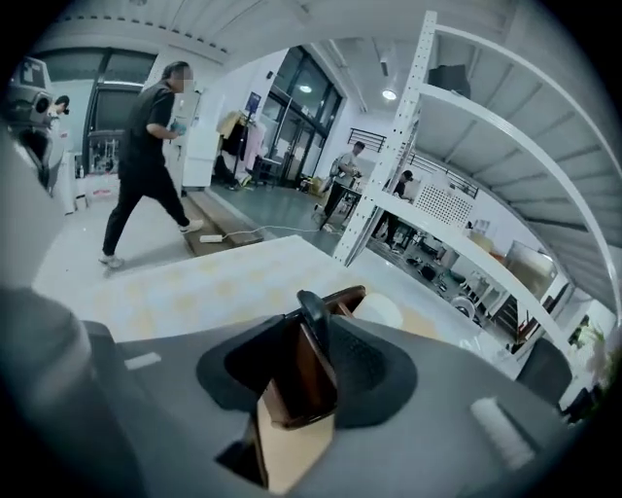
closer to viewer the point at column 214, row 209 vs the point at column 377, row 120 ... the point at column 214, row 209
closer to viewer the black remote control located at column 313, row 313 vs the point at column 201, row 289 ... the black remote control located at column 313, row 313
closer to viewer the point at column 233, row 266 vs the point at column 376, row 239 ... the point at column 233, row 266
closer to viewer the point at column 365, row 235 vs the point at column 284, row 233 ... the point at column 365, row 235
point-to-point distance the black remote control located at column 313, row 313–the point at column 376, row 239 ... 3.3 meters
